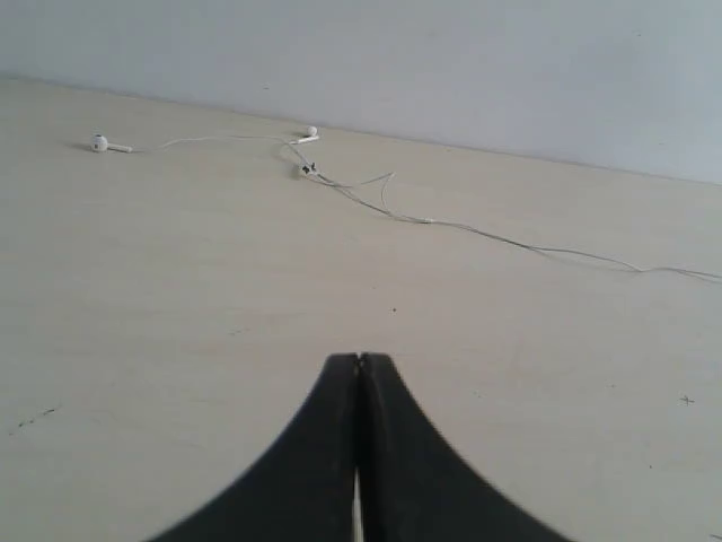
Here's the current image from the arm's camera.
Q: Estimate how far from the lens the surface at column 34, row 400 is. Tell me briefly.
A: 301 mm.
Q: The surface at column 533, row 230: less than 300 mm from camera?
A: No.
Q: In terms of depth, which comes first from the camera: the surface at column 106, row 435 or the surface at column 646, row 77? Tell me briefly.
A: The surface at column 106, row 435.
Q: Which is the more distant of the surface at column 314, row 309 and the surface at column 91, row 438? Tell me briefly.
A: The surface at column 314, row 309.
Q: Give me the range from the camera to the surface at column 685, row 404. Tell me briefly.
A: 390 mm, roughly.
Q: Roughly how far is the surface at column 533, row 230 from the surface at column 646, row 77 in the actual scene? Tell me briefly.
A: Roughly 253 mm.
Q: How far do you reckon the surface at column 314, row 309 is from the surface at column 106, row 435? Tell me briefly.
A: ~155 mm
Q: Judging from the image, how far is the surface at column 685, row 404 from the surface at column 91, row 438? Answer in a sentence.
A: It's about 378 mm.
